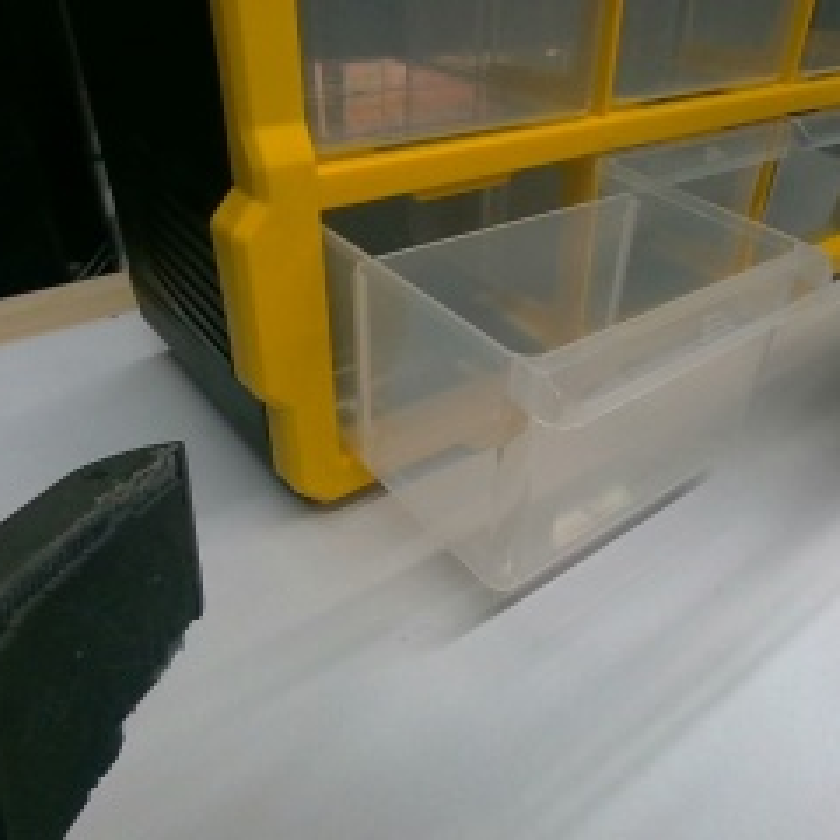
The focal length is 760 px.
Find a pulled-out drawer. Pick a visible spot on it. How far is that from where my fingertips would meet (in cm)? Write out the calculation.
Where the fingertips would meet: at (565, 470), depth ≈ 11.4 cm
Pulled-out drawer: at (582, 376), depth ≈ 17.0 cm
Forward = object depth − fingertip depth = 17.0 − 11.4 = 5.6 cm
Right of the fingertips ≈ 0.9 cm
Down from the fingertips ≈ -1.7 cm
Distance = √(forward² + right² + down²) = √(5.6² + 0.9² + (-1.7)²) = 5.9 cm
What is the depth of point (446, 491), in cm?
22.1
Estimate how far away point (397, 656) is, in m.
0.226
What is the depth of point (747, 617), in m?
0.244
